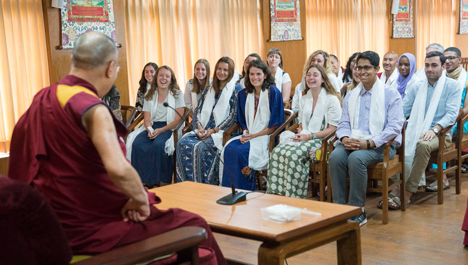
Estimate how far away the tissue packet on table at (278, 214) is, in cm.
217.0
